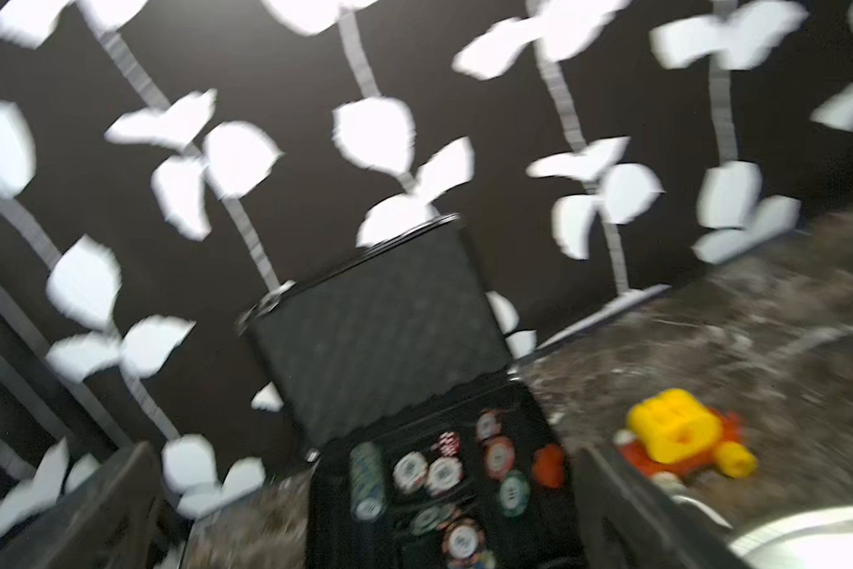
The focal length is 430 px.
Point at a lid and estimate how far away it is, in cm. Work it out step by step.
Location: (368, 340)
Edges: (271, 377), (484, 288)
Apparent size = √((484 - 271)² + (377 - 288)²) = 231 px
Real size ≈ 28.9 cm
Depth = focal length · real size / apparent size = 430 · 28.9 / 231 = 53.8 cm
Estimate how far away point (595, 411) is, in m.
0.49
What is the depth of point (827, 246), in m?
0.54
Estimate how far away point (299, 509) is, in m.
0.55
